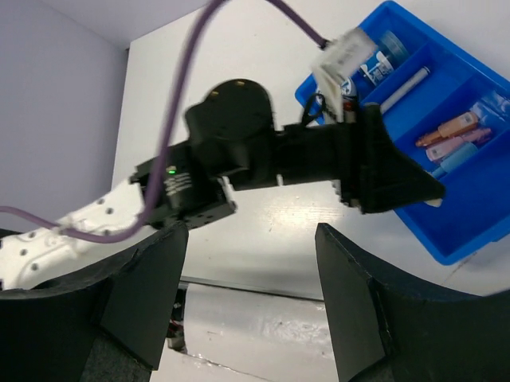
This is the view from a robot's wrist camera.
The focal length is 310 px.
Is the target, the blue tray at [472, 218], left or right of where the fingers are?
Right.
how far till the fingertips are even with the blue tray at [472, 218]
~6.5in.
